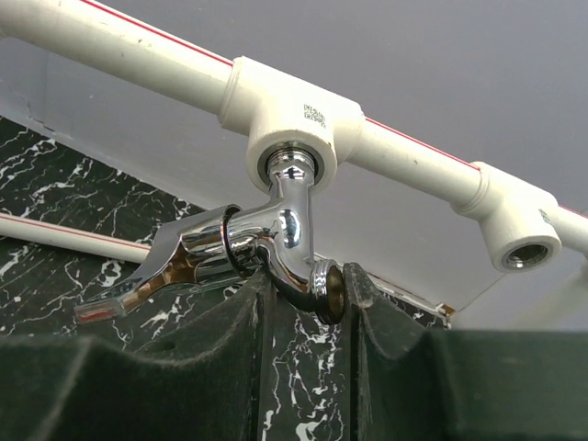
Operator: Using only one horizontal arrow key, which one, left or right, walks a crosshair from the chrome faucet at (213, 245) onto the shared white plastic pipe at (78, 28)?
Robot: Left
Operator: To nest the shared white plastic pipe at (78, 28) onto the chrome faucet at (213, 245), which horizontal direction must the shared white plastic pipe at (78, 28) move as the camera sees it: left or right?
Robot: Right
